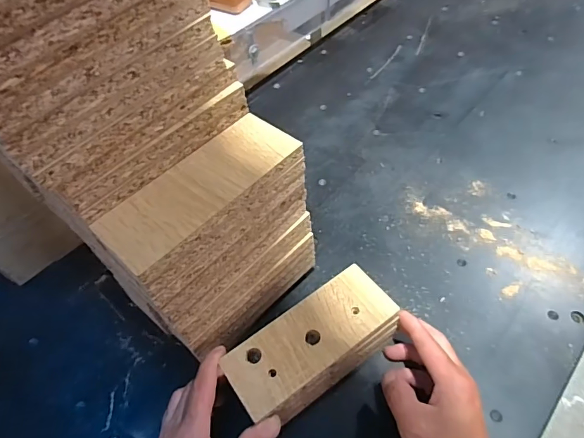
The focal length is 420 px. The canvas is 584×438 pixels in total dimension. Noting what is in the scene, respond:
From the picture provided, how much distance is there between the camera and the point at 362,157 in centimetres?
60.5

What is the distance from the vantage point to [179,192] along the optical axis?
323 mm

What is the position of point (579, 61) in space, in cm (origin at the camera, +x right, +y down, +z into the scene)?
(48.5, -26.6, 70.8)

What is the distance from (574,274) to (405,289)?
0.615ft

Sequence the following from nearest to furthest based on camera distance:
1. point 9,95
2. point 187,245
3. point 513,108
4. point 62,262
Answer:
point 9,95 → point 187,245 → point 62,262 → point 513,108

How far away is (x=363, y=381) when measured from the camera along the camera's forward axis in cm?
41.6

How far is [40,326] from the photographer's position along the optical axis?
484 mm

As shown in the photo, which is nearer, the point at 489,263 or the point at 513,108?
the point at 489,263

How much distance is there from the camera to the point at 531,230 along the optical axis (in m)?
0.506

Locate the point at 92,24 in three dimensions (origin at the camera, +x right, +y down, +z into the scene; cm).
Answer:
(-11.5, -11.2, 24.1)

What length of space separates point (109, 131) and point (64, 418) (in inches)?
12.30

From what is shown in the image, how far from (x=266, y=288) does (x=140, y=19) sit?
26.6 centimetres

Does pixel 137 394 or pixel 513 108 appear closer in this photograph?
pixel 137 394

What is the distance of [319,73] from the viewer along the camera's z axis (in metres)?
0.746

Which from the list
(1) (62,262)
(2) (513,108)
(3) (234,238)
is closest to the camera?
(3) (234,238)

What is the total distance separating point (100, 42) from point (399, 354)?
1.204 feet

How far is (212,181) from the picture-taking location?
32.6cm

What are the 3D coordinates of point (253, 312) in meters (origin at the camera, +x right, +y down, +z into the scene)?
(-0.041, 0.098, 0.438)

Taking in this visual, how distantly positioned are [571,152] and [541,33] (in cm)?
32.2

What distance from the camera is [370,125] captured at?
0.646 meters

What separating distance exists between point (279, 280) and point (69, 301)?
0.856ft

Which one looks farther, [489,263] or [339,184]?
[339,184]

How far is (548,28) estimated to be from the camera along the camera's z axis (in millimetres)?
783
